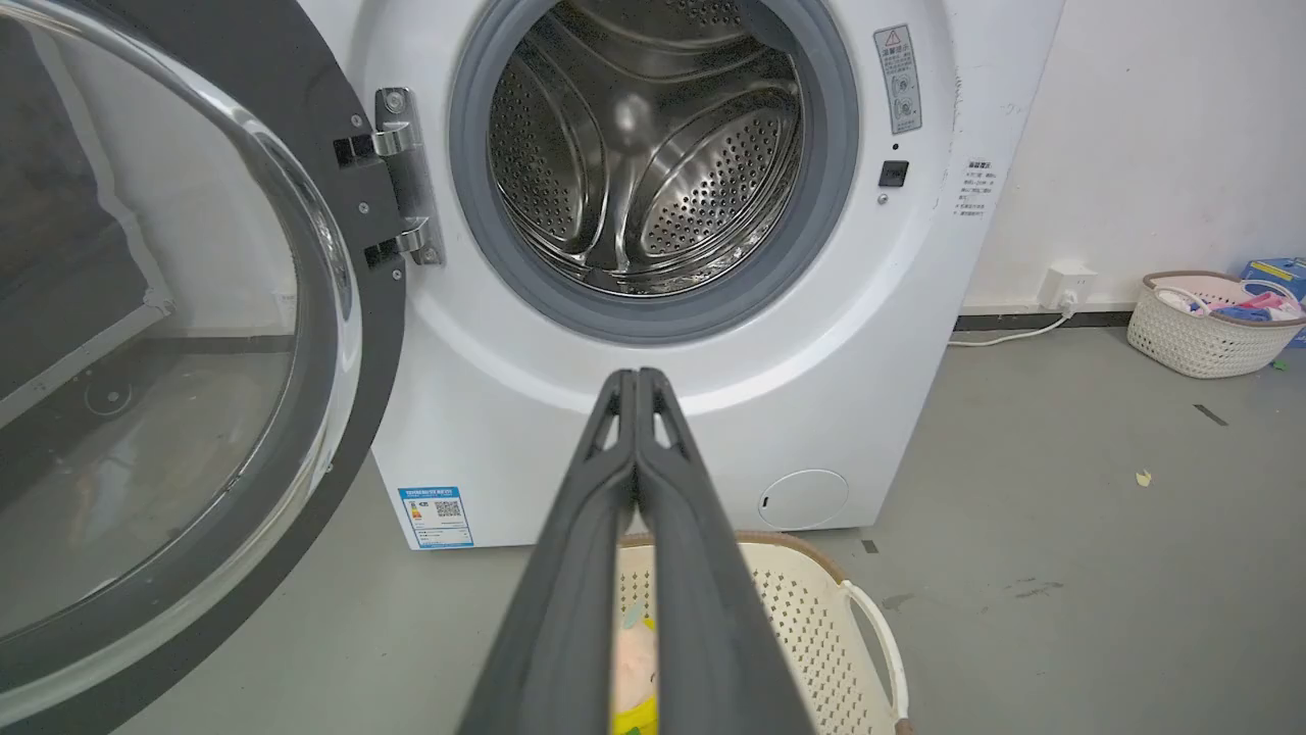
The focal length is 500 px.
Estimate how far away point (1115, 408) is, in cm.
89.5
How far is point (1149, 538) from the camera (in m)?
0.66
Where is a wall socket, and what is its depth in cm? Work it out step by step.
Pixel: (1072, 277)
Endpoints: (1058, 310), (1075, 261)
Apparent size = √((1075 - 1058)² + (310 - 261)²) = 52 px
True size ≈ 11.4 cm
Distance from the camera = focal length · true size / apparent size = 500 · 11.4 / 52 = 109.6 cm
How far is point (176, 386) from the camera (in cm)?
27.2
